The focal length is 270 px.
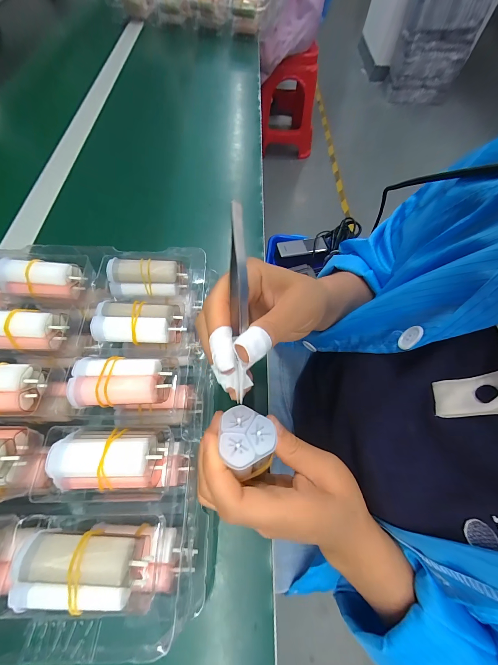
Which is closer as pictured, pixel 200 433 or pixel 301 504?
pixel 301 504

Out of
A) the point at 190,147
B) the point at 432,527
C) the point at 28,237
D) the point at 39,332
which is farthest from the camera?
the point at 28,237

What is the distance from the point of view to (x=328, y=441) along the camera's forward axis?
29.8 centimetres

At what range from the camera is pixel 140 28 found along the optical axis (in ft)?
2.41

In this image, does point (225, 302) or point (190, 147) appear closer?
point (225, 302)

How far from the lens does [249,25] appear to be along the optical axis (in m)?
0.68

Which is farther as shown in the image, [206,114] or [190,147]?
[190,147]

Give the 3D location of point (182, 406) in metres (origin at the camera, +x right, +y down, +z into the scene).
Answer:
(-0.056, 0.062, 0.226)

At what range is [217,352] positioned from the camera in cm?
15.8

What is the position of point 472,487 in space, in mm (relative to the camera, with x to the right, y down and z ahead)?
(136, 94, 162)

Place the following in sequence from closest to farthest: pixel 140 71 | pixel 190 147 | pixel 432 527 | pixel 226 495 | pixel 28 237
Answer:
pixel 226 495 → pixel 432 527 → pixel 140 71 → pixel 190 147 → pixel 28 237

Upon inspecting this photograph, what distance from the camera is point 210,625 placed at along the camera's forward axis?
186 millimetres

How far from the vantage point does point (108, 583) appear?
14.3 cm

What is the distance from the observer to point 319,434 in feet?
1.04

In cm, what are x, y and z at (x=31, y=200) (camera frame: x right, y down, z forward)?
(-104.8, -63.4, 128.8)

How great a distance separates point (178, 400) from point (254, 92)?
67.0cm

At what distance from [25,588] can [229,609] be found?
130mm

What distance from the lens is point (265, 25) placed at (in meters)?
0.72

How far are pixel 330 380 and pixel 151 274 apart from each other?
0.22 m

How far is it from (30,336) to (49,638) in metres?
0.19

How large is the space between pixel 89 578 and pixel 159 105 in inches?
50.52

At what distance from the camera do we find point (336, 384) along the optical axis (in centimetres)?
28.3

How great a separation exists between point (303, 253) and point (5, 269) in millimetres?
581
